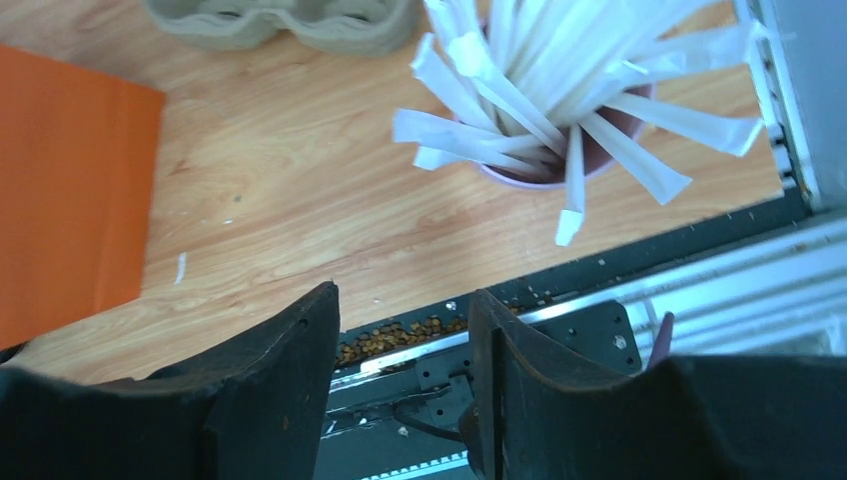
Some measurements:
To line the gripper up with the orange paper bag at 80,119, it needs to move 252 mm to the left.
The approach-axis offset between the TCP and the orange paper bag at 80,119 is 192 mm.
